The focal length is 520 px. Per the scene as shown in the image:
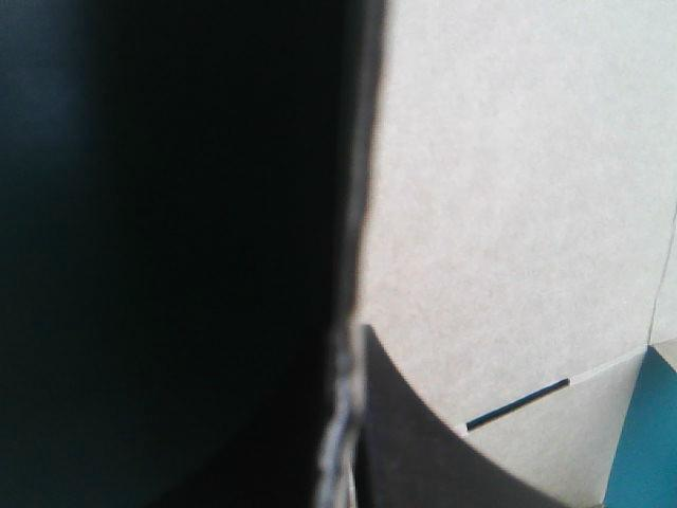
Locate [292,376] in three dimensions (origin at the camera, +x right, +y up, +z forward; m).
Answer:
(-0.007, -0.026, 0.093)

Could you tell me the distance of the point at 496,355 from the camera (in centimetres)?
20.7

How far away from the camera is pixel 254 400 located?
0.148 meters

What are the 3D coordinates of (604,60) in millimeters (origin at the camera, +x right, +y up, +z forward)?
(96, 60, 188)

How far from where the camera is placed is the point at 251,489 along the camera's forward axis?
0.062 meters

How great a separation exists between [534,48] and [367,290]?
94mm

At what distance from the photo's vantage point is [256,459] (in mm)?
69

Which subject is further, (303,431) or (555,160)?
(555,160)

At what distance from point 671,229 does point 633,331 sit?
0.053 metres

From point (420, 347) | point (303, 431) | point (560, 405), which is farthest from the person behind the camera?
point (560, 405)

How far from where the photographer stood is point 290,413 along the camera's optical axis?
3.19 inches

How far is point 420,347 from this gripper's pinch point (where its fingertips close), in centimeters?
6.8

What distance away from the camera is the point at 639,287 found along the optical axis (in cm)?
25.3

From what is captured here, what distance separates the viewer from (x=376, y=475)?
0.210ft

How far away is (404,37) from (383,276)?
0.228 feet

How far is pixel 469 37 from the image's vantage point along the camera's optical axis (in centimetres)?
15.5

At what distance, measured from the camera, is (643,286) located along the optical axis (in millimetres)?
255

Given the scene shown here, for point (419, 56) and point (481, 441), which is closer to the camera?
point (419, 56)

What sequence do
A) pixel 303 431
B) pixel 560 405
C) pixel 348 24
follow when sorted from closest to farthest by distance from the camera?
pixel 303 431
pixel 348 24
pixel 560 405

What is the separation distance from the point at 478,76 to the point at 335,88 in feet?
0.175

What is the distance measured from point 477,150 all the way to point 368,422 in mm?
116

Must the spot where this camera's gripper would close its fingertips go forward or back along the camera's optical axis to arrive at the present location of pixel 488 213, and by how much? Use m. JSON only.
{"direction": "forward", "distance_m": 0.060}

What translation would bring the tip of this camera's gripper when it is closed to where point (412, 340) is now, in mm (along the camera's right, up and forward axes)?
(25, -7, 57)

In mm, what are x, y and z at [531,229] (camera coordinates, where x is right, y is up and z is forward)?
(74, 0, 196)

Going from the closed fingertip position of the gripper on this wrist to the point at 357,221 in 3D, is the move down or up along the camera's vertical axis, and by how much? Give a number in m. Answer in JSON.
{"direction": "up", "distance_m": 0.033}

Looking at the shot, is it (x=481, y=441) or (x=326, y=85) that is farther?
(x=481, y=441)
